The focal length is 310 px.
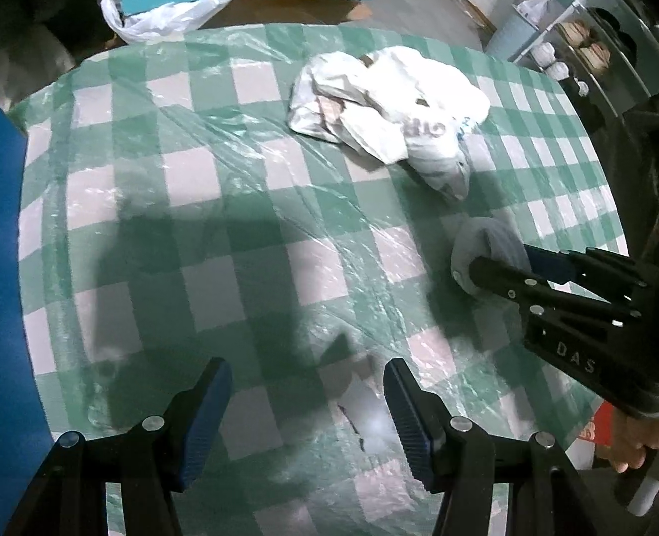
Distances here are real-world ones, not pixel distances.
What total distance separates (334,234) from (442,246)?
0.261ft

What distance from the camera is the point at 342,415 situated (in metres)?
0.155

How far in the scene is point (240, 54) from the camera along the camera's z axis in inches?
6.76

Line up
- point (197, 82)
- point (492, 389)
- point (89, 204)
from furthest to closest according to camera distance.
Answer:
point (492, 389), point (197, 82), point (89, 204)

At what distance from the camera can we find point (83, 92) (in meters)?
0.127

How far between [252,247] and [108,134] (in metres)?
0.116

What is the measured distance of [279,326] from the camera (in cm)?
15.5

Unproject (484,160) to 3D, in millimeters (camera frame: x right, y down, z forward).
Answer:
(137, -95, 234)

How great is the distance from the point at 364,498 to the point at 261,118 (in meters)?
0.240

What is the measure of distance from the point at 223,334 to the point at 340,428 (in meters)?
0.082

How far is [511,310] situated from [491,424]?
0.288 ft

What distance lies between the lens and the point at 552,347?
96 mm

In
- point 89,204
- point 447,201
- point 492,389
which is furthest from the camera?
point 447,201

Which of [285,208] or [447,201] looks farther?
[447,201]

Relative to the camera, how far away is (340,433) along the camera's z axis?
5.95 inches

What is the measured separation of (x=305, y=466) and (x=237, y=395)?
2.14 inches

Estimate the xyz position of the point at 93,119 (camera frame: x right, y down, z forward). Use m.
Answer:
(-0.142, -0.094, 0.130)

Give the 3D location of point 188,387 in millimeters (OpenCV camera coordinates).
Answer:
(-68, 58, 129)

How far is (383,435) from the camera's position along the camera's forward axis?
15.7cm

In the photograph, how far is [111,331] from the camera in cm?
11.8

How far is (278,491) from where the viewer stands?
13.0 centimetres

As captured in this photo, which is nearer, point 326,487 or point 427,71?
point 326,487
